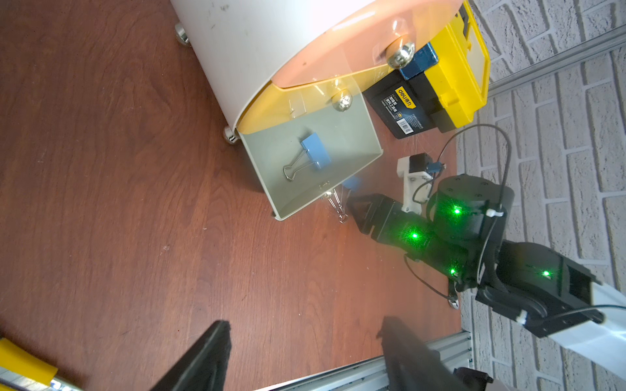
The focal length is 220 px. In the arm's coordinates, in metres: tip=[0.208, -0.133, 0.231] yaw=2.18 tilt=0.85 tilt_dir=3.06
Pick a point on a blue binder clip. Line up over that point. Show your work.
Blue binder clip: at (314, 150)
Where the gripper would land: (203, 266)
Error right in the picture ≈ 0.145 m
Error up in the picture ≈ 0.163 m
Picture right, in the arm's axes = (cos(yaw), sin(yaw)) = (cos(2.18), sin(2.18)) = (-0.572, 0.820)
Picture up, in the arm's axes = (-sin(yaw), cos(yaw)) = (-0.820, -0.572)
Move = error right · picture right + error up · picture up = 0.145 · (-0.572, 0.820) + 0.163 · (-0.820, -0.572) = (-0.217, 0.026) m
New position = tip + move = (0.208, -0.133) + (-0.217, 0.026) = (-0.009, -0.107) m
Length of the move = √((-0.217)² + 0.026²) = 0.219 m
Lined up to begin with (within 0.02 m)? 0.219 ≥ 0.02, so no
